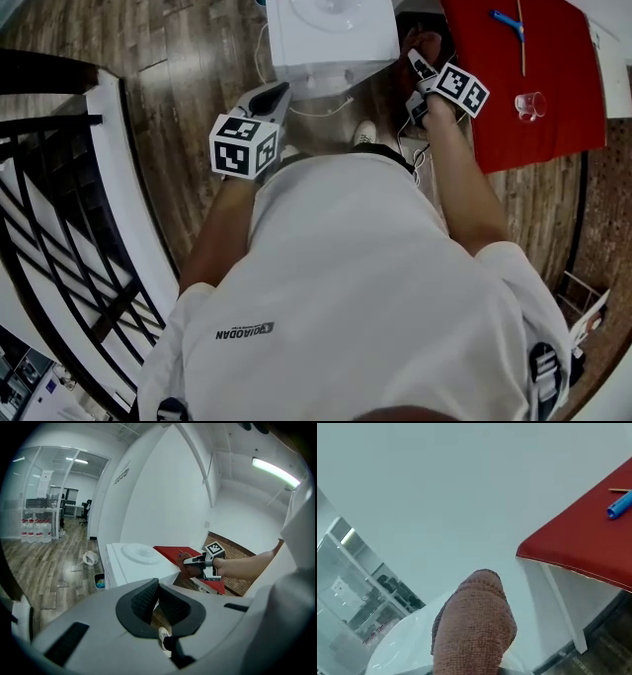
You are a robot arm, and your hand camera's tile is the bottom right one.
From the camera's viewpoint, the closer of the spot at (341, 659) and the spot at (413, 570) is the spot at (413, 570).
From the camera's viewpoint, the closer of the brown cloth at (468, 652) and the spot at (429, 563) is the brown cloth at (468, 652).
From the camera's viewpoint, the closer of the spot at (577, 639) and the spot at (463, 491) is the spot at (463, 491).
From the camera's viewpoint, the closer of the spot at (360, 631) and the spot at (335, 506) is the spot at (335, 506).
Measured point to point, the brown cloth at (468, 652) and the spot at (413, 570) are 46.0 cm apart.
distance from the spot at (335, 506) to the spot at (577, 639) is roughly 117.7 cm
